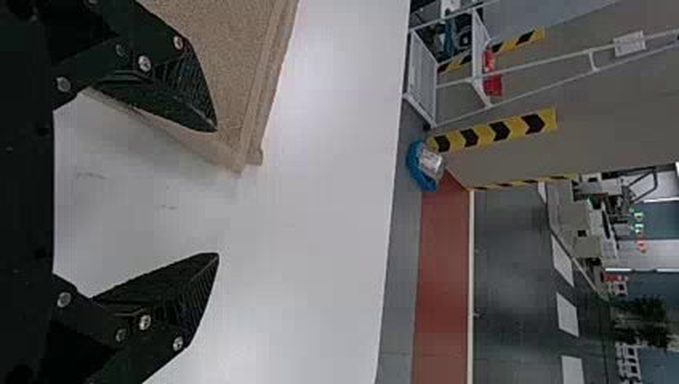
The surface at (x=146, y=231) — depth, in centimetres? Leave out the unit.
22.5
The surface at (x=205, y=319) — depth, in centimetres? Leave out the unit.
24.5
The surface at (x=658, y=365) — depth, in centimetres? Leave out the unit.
1096.7
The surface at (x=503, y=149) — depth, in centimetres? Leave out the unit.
228.2
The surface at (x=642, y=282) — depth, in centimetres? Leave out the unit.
1063.4
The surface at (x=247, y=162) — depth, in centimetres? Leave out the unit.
29.1
